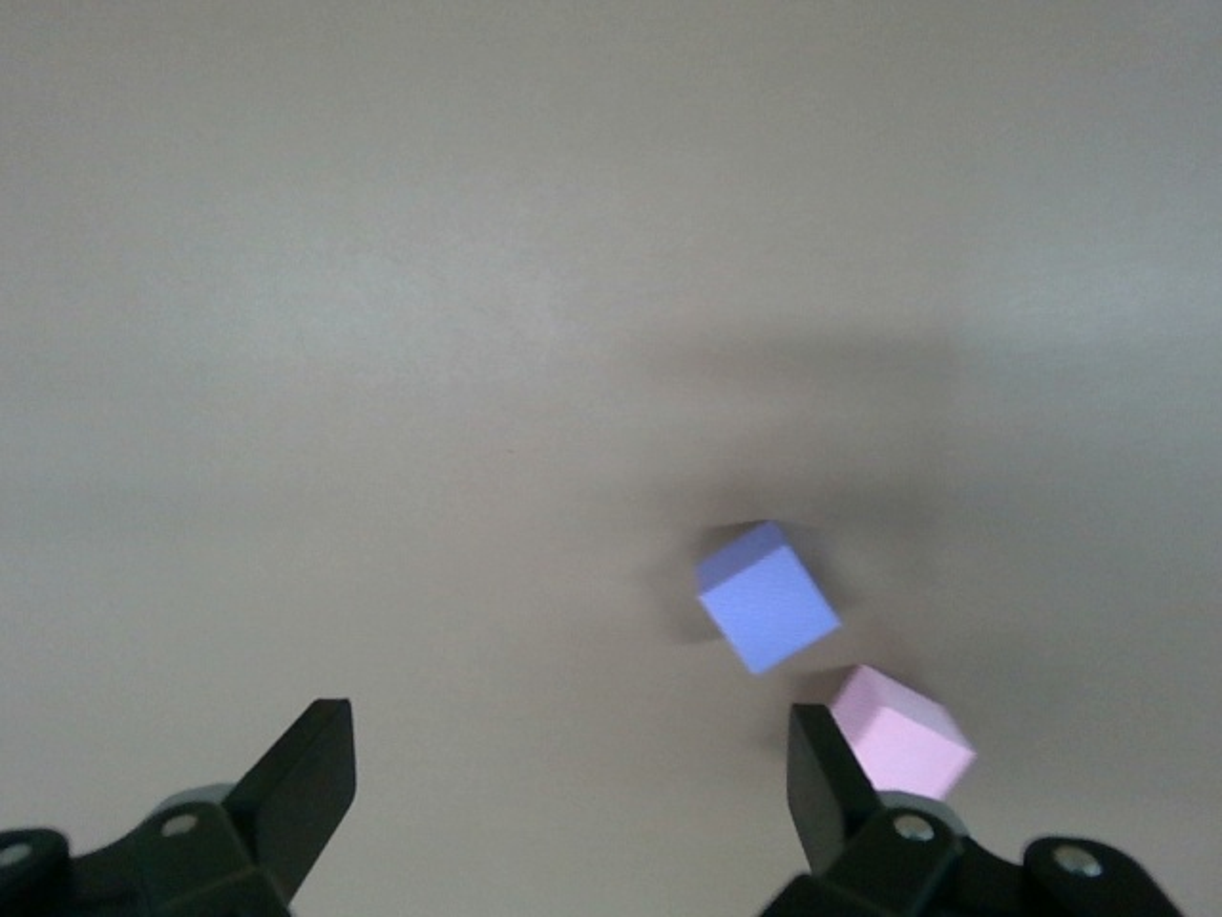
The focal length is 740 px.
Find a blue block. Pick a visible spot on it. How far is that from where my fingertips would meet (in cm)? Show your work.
Where the fingertips would meet: at (570, 746), depth ≈ 16.4 cm
Blue block: at (760, 597), depth ≈ 43.7 cm
Forward = object depth − fingertip depth = 43.7 − 16.4 = 27.3 cm
Right of the fingertips ≈ 9.5 cm
Down from the fingertips ≈ 1.5 cm
Distance = √(forward² + right² + down²) = √(27.3² + 9.5² + 1.5²) = 28.9 cm
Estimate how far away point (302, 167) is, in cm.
46.6
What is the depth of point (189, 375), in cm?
49.2
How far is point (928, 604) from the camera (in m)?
0.50
